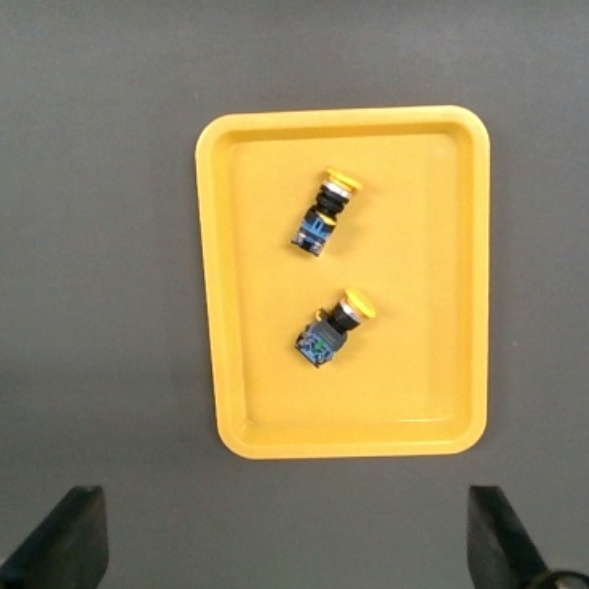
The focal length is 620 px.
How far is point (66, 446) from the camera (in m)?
0.655
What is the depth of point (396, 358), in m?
0.617
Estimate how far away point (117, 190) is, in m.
0.599
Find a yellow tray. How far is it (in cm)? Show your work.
Location: (254, 224)
Edges: (342, 111), (350, 457)
Size in the image = sqrt((350 - 342)^2 + (457 - 111)^2) = 346 px
Real size: about 33.2 cm
Depth = focal length * real size / size in the image = 620 * 33.2 / 346 = 59.5 cm
